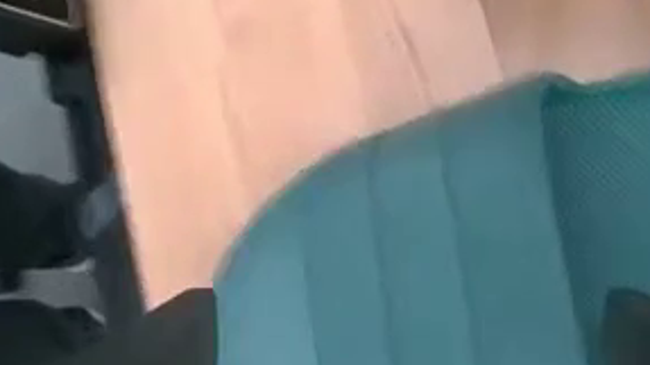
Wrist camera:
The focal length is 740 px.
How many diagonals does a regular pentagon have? A regular pentagon has five diagonals.
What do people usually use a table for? It is used to hold things at a handy height for working or eating.
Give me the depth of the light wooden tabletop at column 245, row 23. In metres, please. 0.271
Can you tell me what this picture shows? A blurry close-up of a ridged teal item with a curved edge over a light wooden tabletop, with dark shapes off to the left.
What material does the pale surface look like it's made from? Light-coloured wood
